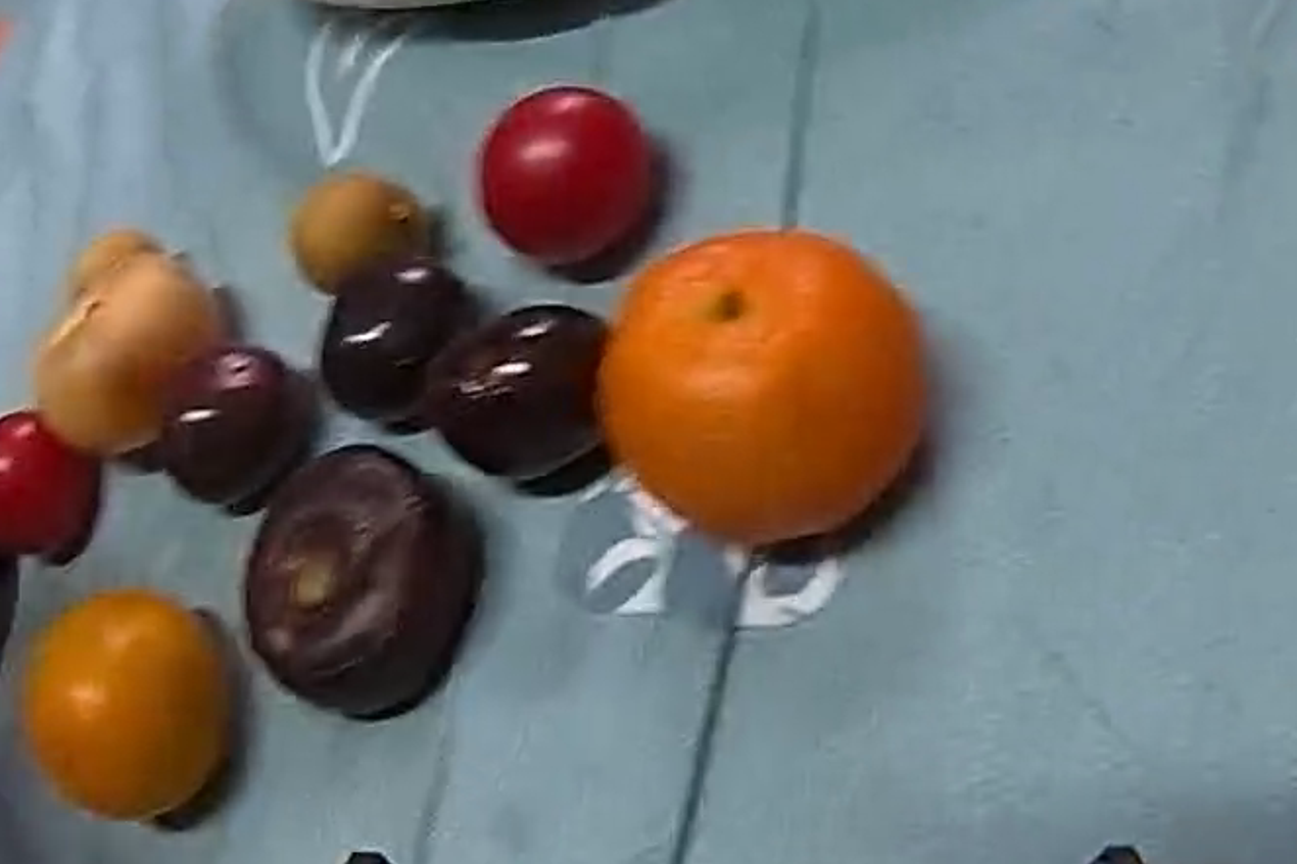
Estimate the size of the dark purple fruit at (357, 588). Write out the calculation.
True span ≈ 4.0 cm
Endpoints: (303, 698), (417, 470)
Span in the image = √((417 − 303)² + (698 − 470)²) = 255 px
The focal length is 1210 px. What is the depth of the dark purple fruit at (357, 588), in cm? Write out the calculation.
Depth = focal length × true span ÷ span in the image = 1210 × 4.0 ÷ 255 = 19.0 cm
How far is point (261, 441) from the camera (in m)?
0.21
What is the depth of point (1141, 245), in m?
0.17
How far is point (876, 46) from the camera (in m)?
0.20
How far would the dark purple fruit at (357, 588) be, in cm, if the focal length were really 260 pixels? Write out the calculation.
Depth = focal length × true span ÷ span in the image = 260 × 4.0 ÷ 255 = 4.1 cm
